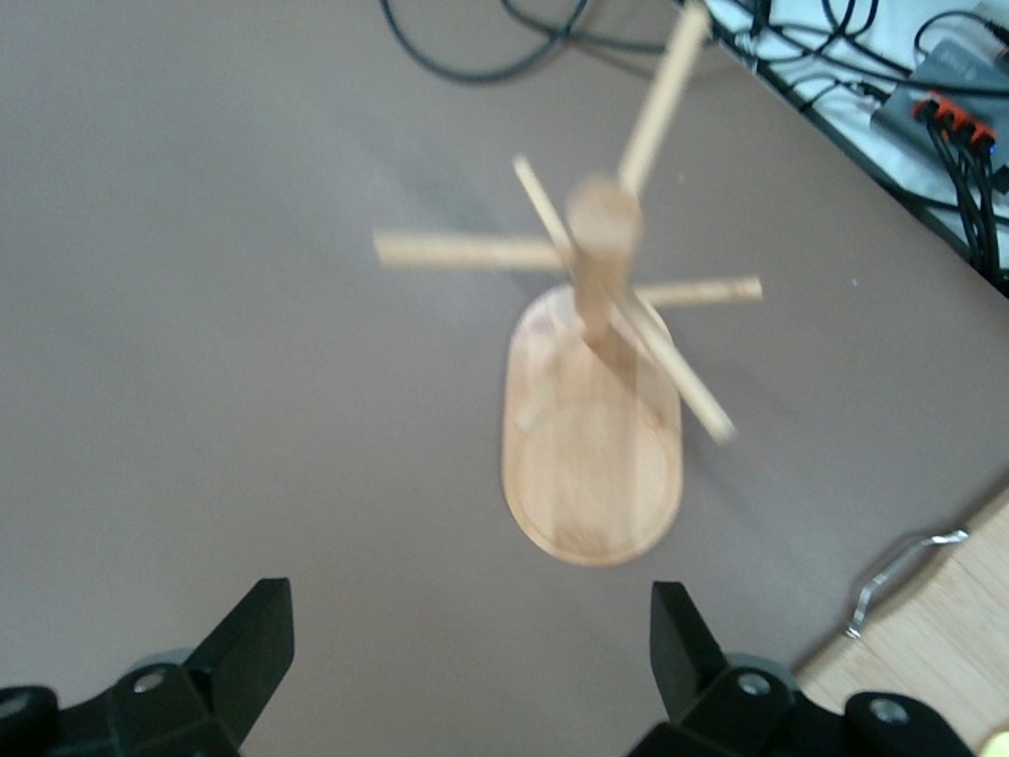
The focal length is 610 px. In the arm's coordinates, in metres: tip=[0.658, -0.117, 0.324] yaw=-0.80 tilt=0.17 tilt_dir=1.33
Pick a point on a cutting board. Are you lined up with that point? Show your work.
Cutting board: at (946, 655)
Spot straight below the gripper: (536, 487)
Error right in the image ~ 0.295 m
Error up in the image ~ -0.124 m
Image right, in the arm's axes = (cos(yaw), sin(yaw)) = (cos(-0.80), sin(-0.80)) = (0.697, -0.717)
Image up, in the arm's axes = (-sin(yaw), cos(yaw)) = (0.717, 0.697)
Move = error right * image right + error up * image up = 0.295 * (0.697, -0.717) + (-0.124) * (0.717, 0.697) = (0.117, -0.298) m
New position = tip + move = (0.658, -0.117) + (0.117, -0.298) = (0.775, -0.415) m
Distance to move = sqrt(0.117**2 + (-0.298)**2) = 0.320 m
Lined up (within 0.02 m)? 0.320 >= 0.02, so no
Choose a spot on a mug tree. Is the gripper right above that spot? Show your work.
Mug tree: at (596, 412)
Spot straight below the gripper: (536, 487)
Error right in the image ~ 0.049 m
Error up in the image ~ 0.058 m
Image right, in the arm's axes = (cos(yaw), sin(yaw)) = (cos(-0.80), sin(-0.80)) = (0.697, -0.717)
Image up, in the arm's axes = (-sin(yaw), cos(yaw)) = (0.717, 0.697)
Move = error right * image right + error up * image up = 0.049 * (0.697, -0.717) + 0.058 * (0.717, 0.697) = (0.076, 0.005) m
New position = tip + move = (0.658, -0.117) + (0.076, 0.005) = (0.734, -0.112) m
Distance to move = sqrt(0.076**2 + 0.005**2) = 0.076 m
Lined up (within 0.02 m)? 0.076 >= 0.02, so no
